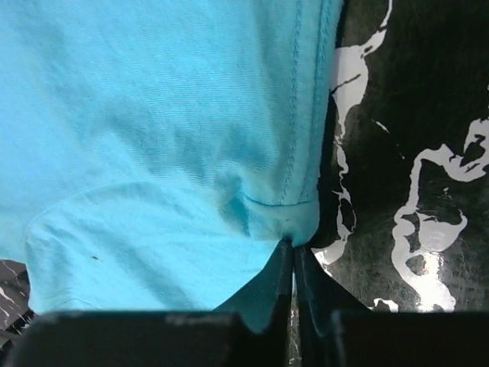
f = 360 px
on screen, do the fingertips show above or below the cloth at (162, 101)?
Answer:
below
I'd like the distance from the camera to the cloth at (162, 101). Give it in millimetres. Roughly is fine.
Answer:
127
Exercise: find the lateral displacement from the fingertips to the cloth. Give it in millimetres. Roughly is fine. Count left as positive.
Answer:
45
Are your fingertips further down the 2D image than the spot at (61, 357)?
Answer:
no
